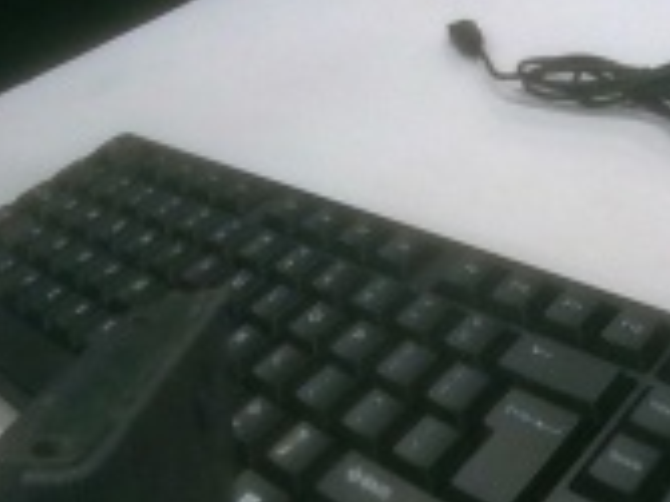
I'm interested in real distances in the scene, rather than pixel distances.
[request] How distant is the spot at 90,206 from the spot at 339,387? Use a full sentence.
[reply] The distance from the spot at 339,387 to the spot at 90,206 is 6.6 inches.
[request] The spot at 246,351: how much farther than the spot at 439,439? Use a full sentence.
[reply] The additional distance from the camera to the spot at 246,351, beyond the spot at 439,439, is 2.0 inches.
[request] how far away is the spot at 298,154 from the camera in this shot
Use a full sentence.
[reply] Along the camera's viewing axis, the spot at 298,154 is 16.1 inches out.
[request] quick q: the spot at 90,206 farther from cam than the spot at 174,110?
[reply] no
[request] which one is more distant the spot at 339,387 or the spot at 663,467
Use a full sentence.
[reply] Given the spot at 339,387 and the spot at 663,467, the farther one from the lens is the spot at 339,387.
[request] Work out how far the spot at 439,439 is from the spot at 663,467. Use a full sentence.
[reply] The spot at 439,439 and the spot at 663,467 sit about 2.2 inches from each other.
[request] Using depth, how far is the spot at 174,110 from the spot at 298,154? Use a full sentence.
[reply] A string stretched from the spot at 174,110 to the spot at 298,154 would measure 4.2 inches.
